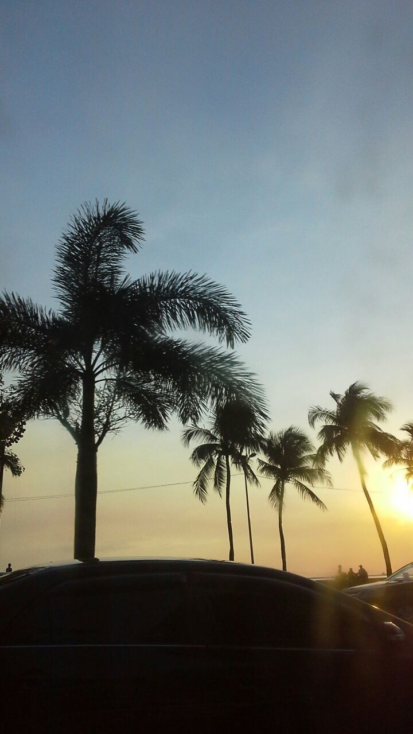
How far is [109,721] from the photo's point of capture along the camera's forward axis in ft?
10.7

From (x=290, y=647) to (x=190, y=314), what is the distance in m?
9.26

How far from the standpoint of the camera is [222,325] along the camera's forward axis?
12.4 m

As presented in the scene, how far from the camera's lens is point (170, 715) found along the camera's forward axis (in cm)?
331

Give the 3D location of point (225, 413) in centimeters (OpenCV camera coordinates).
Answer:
(34, 83, 1145)

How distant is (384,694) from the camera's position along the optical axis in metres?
3.72

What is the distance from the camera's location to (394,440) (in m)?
40.0

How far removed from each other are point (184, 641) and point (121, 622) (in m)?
0.36

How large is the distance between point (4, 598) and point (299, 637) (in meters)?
1.69

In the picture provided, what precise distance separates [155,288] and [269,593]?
929 centimetres

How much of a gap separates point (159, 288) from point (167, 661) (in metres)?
9.66

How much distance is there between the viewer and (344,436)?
40438 mm

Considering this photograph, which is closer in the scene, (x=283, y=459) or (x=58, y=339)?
(x=58, y=339)

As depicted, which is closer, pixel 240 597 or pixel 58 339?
pixel 240 597

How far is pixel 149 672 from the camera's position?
3363 mm

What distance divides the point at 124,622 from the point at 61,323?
906 cm

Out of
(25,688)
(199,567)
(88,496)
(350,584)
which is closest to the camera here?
(25,688)

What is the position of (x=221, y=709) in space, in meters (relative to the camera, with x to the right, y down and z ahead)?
(0.08, 1.81, 3.38)

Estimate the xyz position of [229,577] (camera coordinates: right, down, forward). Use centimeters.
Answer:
(13, 125, 380)

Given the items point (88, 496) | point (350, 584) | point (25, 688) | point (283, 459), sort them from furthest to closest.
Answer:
point (283, 459)
point (350, 584)
point (88, 496)
point (25, 688)

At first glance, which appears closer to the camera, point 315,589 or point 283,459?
point 315,589

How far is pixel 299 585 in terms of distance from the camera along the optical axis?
3.93 meters

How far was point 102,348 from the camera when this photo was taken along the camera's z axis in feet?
39.2
